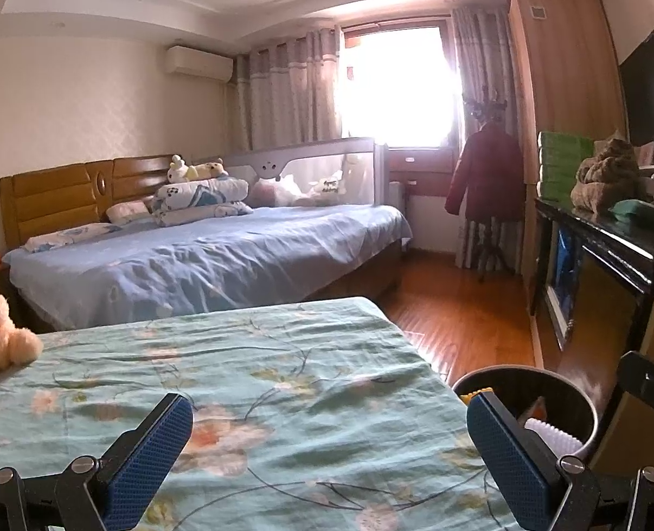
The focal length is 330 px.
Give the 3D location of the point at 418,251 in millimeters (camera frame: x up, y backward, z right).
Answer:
(134, -2855, 800)

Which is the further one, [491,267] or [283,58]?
[283,58]

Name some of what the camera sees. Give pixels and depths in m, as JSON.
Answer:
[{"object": "floral teal bedsheet", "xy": [262, 403], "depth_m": 0.318}, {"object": "larger blue bed", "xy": [213, 257], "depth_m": 0.806}]

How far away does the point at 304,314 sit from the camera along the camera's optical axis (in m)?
0.541

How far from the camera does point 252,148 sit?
335.8 centimetres

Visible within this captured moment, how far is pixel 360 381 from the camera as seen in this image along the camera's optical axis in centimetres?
33.9

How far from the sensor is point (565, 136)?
1255mm

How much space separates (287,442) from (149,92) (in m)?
3.312

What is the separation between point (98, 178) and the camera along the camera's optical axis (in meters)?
2.165

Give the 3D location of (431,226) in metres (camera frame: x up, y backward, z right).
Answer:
(0.339, -2.739, 0.881)

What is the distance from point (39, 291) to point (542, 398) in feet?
5.055

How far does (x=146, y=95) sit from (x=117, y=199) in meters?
1.053

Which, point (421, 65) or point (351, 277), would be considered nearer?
point (351, 277)

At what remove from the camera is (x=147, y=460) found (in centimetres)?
7.2

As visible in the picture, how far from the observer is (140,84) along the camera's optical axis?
7.900 ft

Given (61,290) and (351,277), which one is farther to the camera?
(351,277)

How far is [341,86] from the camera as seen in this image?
9.055 ft

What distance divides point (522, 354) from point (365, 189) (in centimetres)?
139.9
